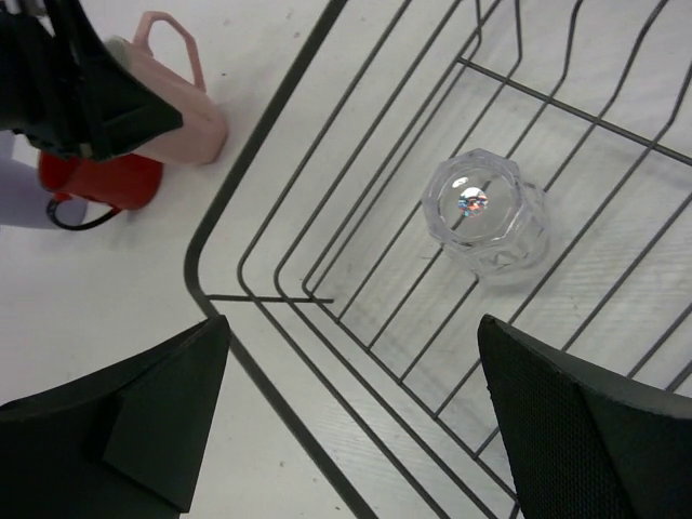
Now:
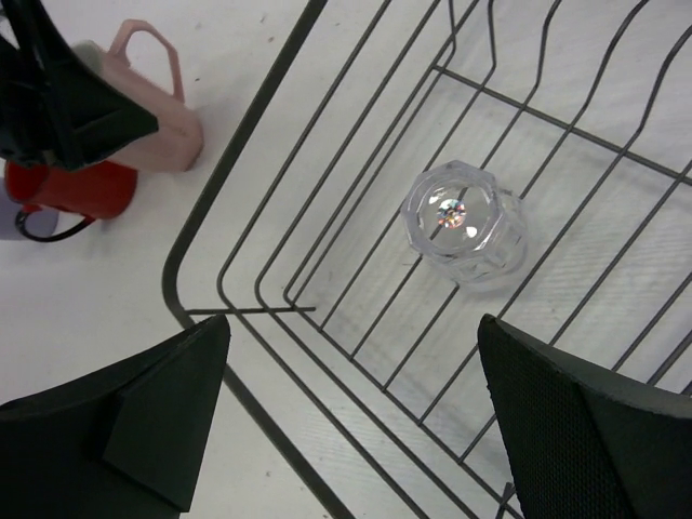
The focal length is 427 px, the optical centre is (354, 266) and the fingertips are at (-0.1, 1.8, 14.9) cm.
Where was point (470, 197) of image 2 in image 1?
[493, 192]
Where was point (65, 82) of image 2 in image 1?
[97, 77]
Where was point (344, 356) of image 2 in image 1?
[361, 348]
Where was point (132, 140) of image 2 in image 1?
[158, 134]
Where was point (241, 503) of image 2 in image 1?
[254, 492]
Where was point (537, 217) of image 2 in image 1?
[561, 212]
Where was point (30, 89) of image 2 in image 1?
[64, 82]
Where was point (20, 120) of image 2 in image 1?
[62, 116]
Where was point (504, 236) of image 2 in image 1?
[526, 226]
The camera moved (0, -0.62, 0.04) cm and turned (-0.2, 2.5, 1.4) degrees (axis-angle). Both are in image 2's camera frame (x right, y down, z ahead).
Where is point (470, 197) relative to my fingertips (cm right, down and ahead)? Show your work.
In image 1: (493, 192)
Lens distortion: small
Corrected for the turn = (493, 192) rotated by (0.2, -2.5, -1.4) degrees = (471, 188)
Shift in y = 188 − 197 = -9 px, too small to triangulate
Depth ≈ 18.6 cm
Right of the camera = (x − centre x) × depth ÷ focal length = (470 − 354) × 18.6 ÷ 427 = 5.1 cm
Down from the camera = (y − centre y) × depth ÷ focal length = (197 − 266) × 18.6 ÷ 427 = -3.0 cm
Offset = (right, down, depth) − fingertips = (5.1, -3.0, 18.6) − (-0.1, 1.8, 14.9) = (5.2, -4.8, 3.7) cm
Between the fingers? no
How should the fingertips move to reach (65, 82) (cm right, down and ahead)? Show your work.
In image 1: (97, 77)
Lens distortion: small
Corrected for the turn = (97, 77) rotated by (0.2, -2.5, -1.4) degrees = (66, 77)
Shift in y = 77 − 82 = -5 px, too small to triangulate
Depth ≈ 25.9 cm
Right of the camera ≈ -17.8 cm
Down from the camera ≈ -11.3 cm
Offset = (right, down, depth) − fingertips = (-17.8, -11.3, 25.9) − (-0.1, 1.8, 14.9) = (-17.7, -13.1, 11.0) cm
Between the fingers? no
